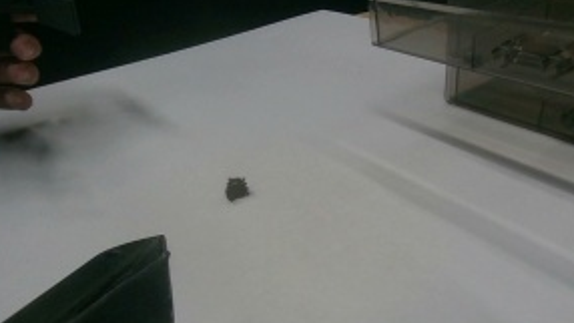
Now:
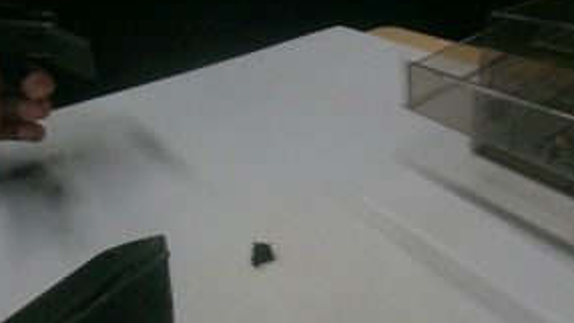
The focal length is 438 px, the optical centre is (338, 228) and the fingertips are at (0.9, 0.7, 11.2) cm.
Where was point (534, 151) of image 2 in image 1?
[492, 55]
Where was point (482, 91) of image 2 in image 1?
[441, 8]
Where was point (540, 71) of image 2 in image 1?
out of view
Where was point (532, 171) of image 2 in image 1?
[504, 113]
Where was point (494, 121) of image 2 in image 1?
[455, 38]
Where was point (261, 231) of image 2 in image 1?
[237, 172]
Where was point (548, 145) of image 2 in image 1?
[504, 48]
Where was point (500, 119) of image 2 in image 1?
[461, 32]
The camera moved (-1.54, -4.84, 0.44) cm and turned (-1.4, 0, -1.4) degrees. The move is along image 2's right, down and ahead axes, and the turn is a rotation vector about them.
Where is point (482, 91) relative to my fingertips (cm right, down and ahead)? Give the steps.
Match in image 1: (441, 8)
Lens distortion: small
Corrected for the turn = (441, 8) rotated by (1.4, 0, 1.4) degrees = (448, -3)
Parallax in y = -3 - 91 = -94 px
Pixels from centre = -3 - 228 = -231 px
Depth = (focal length · move down - pixels from centre · move ahead) / parallax = (438 · (-4.84) - (-231) · 0.44) / (-94) = (-2119.92 - (-101.64)) / (-94) = -2018.28 / (-94) = 21.5 cm
Right of the camera = (x - centre x) · depth / focal length = (482 - 338) · 21.5 / 438 = 7.1 cm
Down from the camera = (y - centre y) · depth / focal length = (91 - 228) · 21.5 / 438 = -6.7 cm
Offset = (right, down, depth) - fingertips = (7.1, -6.7, 21.5) - (0.9, 0.7, 11.2) = (6.2, -7.4, 10.3) cm
Would the fingertips close on that exact spot? no
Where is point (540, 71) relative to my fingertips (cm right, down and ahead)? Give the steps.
Match in image 1: out of view, so can't triangulate
Estimated depth ≈ 26.3 cm
Right of the camera ≈ 12.3 cm
Down from the camera ≈ -9.5 cm
Offset = (right, down, depth) - fingertips = (12.3, -9.5, 26.3) - (0.9, 0.7, 11.2) = (11.4, -10.2, 15.1) cm
Would the fingertips close on that exact spot? no
